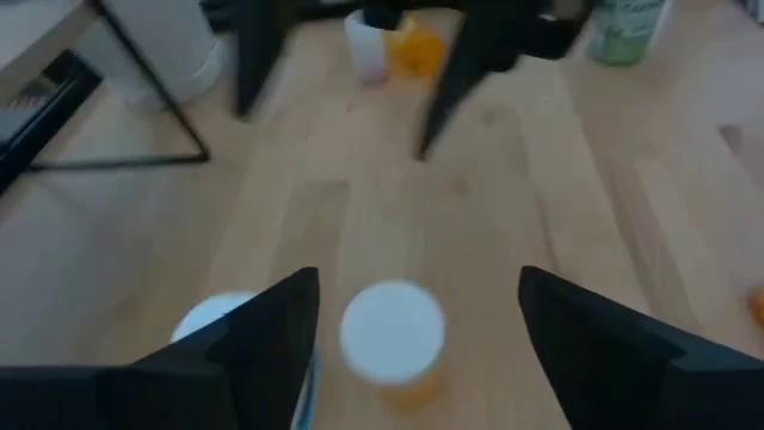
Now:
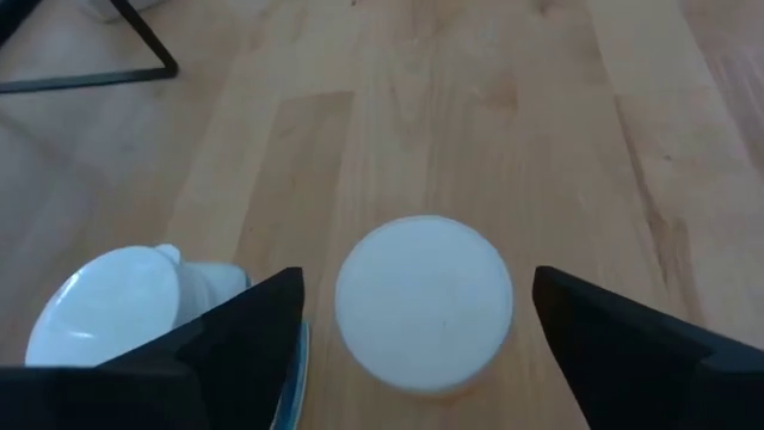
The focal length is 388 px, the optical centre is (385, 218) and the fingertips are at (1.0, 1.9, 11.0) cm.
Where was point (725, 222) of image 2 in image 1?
[604, 278]
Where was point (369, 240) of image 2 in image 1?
[359, 298]
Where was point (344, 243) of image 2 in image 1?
[343, 297]
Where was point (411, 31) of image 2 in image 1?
[394, 134]
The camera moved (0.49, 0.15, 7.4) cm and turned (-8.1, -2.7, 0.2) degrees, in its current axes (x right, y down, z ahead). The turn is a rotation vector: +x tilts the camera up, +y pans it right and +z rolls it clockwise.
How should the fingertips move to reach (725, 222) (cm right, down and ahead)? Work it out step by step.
Same point in image 1: (604, 278)
Lens distortion: small
With the camera's turn undone = (604, 278) rotated by (8.1, 2.7, -0.2) degrees = (626, 223)
Disparity in x = 626 - 725 = -99 px
Pixels from centre = 626 - 385 = 241 px
Depth = (focal length * move right - pixels from centre * move ahead) / disparity = (388 * 0.49 - 241 * 7.4) / (-99) = (190.12 - 1783.4) / (-99) = -1593.28 / (-99) = 16.1 cm
Right of the camera ≈ 14.3 cm
Down from the camera ≈ 0.2 cm
Offset = (right, down, depth) - fingertips = (14.3, 0.2, 16.1) - (1.0, 1.9, 11.0) = (13.3, -1.7, 5.1) cm
If I closed now, would that point be between the fingertips? no
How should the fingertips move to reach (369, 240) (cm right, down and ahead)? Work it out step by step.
Same point in image 1: (359, 298)
Lens distortion: small, but the point shifts too little to triangulate reliably
Estimated depth ≈ 10.7 cm
Right of the camera = (x - centre x) * depth / focal length = (369 - 385) * 10.7 / 388 = -0.4 cm
Down from the camera = (y - centre y) * depth / focal length = (240 - 218) * 10.7 / 388 = 0.6 cm
Offset = (right, down, depth) - fingertips = (-0.4, 0.6, 10.7) - (1.0, 1.9, 11.0) = (-1.4, -1.3, -0.3) cm
If I closed now, would that point be between the fingertips? maybe
